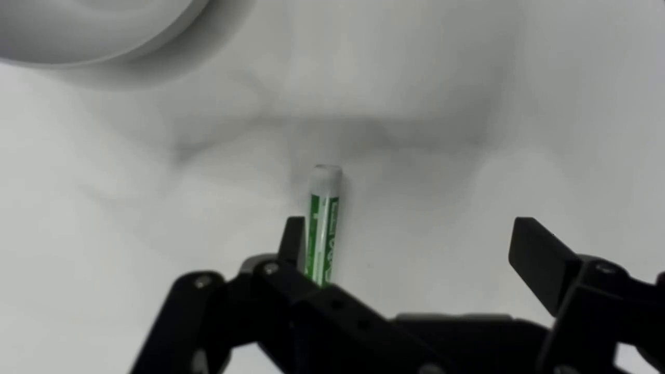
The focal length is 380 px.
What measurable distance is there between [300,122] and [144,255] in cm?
14.2

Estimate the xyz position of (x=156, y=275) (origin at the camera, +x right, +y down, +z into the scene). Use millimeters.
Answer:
(-124, 60, 265)

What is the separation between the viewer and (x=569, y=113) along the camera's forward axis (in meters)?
0.254

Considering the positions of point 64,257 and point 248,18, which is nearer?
point 248,18

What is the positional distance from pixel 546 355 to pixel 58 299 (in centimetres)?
30.6

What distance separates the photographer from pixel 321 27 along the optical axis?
0.241 m

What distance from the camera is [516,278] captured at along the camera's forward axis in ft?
0.899

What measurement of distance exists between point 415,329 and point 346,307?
18mm

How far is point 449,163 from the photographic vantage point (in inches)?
10.14

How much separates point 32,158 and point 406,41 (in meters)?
0.255

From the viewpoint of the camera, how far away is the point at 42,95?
0.799ft

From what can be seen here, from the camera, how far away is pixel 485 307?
0.910 feet

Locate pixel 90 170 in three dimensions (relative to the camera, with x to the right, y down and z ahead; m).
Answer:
(-0.162, -0.012, 0.252)

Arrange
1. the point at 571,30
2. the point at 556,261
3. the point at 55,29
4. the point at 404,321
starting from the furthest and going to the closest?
the point at 571,30 → the point at 55,29 → the point at 556,261 → the point at 404,321

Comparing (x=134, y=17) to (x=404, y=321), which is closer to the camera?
(x=404, y=321)

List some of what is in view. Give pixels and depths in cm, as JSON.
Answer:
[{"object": "bowl", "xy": [93, 28], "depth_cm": 22.7}, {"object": "marker", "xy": [323, 228], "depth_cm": 25.3}]

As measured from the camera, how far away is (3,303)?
0.266 m

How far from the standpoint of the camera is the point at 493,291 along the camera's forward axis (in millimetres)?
275
